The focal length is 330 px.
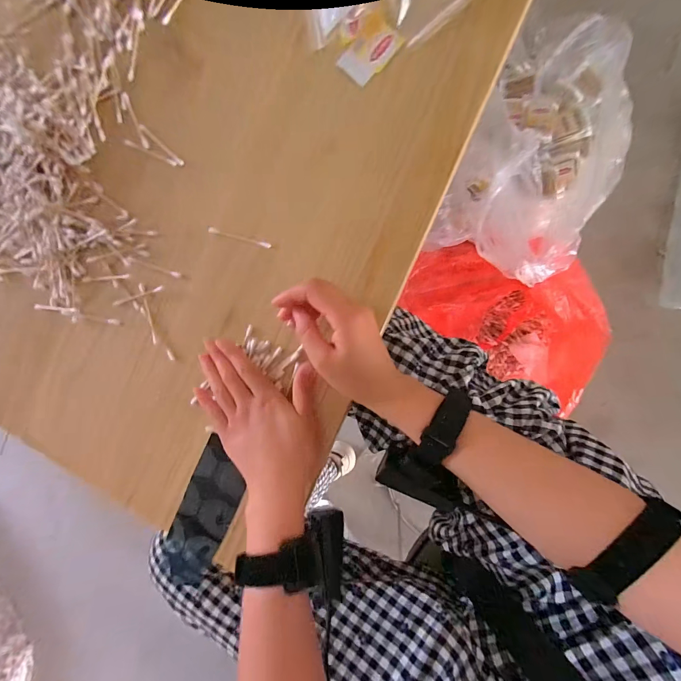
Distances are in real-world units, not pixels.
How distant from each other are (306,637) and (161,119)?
51.9 cm

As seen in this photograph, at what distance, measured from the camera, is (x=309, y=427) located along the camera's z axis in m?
0.33

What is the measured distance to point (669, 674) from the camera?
8.61 inches

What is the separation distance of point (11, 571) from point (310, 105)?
1692 mm

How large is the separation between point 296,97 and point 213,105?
0.309ft

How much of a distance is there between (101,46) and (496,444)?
59.2cm

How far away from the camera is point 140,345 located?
0.38 metres

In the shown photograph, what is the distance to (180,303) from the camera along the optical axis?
370mm

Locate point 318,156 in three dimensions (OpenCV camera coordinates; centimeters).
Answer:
(-2.3, -18.4, 34.3)

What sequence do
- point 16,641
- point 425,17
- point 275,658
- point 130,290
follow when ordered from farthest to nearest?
point 16,641 → point 130,290 → point 425,17 → point 275,658

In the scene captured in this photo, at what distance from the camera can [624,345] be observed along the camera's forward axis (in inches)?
34.66

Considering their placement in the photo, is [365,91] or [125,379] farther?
[125,379]

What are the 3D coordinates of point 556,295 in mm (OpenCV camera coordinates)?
(370, -74, 577)

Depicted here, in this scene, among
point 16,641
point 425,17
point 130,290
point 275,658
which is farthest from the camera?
point 16,641

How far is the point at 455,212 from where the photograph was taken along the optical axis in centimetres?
61.0

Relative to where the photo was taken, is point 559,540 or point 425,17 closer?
point 559,540

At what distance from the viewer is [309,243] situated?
1.118 feet

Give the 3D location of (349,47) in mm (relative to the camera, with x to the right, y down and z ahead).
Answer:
(9, -288, 338)

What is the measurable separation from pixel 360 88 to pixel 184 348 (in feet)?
1.06

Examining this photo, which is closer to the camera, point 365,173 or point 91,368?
point 365,173

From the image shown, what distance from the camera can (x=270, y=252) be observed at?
0.35 metres

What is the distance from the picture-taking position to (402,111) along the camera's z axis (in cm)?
33.4

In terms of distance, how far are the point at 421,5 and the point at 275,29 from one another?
0.15 meters
